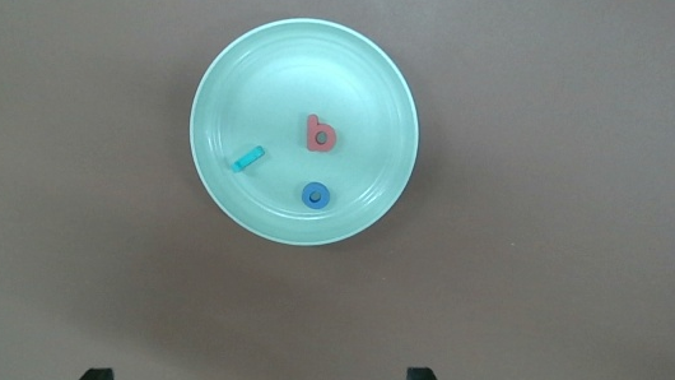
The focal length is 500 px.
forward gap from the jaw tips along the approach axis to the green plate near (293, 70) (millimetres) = 279
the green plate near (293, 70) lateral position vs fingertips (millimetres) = right 10
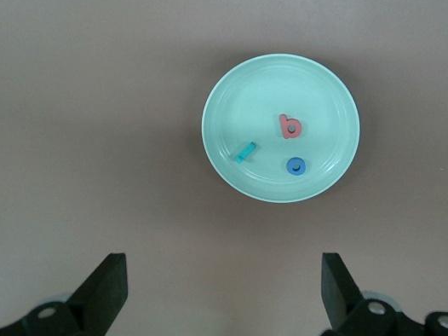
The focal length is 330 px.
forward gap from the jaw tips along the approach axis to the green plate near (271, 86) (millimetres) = 263
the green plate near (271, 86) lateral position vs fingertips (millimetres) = right 41
